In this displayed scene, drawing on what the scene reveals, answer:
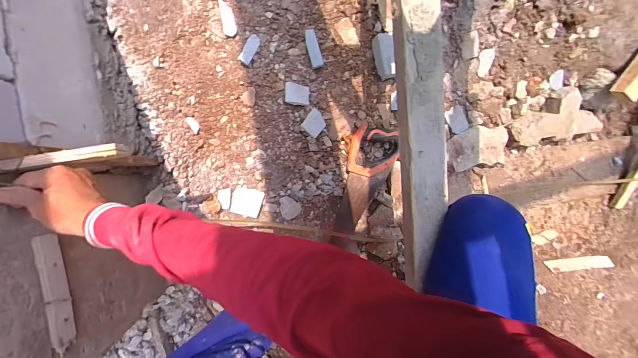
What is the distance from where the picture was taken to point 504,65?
0.818 meters

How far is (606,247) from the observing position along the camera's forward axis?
2.914ft

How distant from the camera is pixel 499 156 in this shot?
33.25 inches

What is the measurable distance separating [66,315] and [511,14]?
110.2 cm

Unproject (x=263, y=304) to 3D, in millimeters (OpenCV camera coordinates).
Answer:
(-55, 124, 301)

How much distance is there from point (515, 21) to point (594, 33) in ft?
0.713

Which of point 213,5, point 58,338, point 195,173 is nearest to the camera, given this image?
point 58,338

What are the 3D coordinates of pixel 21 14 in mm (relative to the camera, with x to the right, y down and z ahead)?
(-437, -242, 446)

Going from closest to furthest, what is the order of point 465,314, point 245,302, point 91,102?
point 465,314
point 245,302
point 91,102

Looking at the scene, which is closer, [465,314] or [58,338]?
[465,314]

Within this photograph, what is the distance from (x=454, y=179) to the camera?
0.881 m

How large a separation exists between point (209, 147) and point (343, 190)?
364mm

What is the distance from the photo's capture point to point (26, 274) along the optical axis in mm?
389

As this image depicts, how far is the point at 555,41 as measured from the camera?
806mm

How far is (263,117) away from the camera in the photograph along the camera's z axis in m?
0.745

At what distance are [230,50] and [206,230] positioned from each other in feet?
1.673

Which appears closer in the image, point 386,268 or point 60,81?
point 60,81

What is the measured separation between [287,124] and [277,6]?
10.58 inches

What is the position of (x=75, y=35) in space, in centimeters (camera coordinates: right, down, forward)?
(-45.2, -26.7, 56.4)

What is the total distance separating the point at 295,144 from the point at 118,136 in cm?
39.2

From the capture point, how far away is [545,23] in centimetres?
79.1

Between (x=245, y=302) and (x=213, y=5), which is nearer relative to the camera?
(x=245, y=302)

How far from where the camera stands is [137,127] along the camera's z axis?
713 mm
